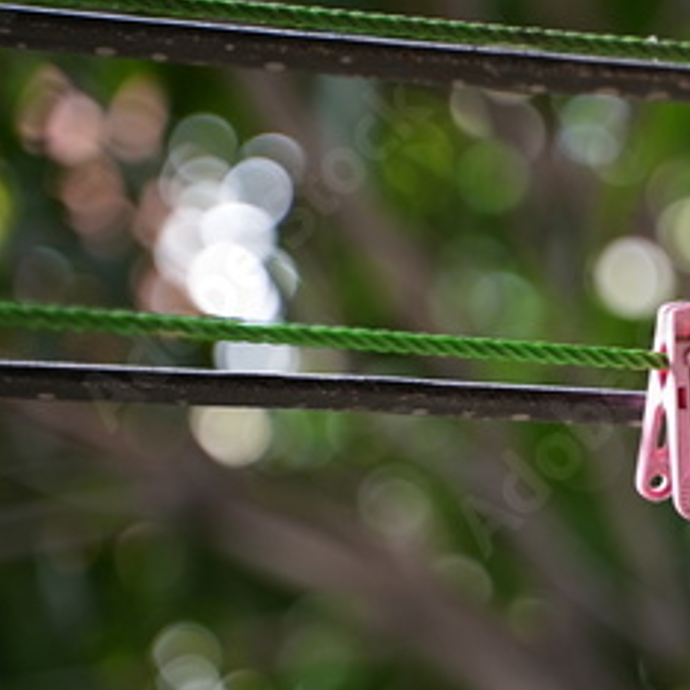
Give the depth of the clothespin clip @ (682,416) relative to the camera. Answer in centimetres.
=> 98.9
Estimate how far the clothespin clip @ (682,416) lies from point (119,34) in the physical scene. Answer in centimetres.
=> 23.2
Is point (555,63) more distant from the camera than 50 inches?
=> no
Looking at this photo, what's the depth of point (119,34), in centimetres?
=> 100.3
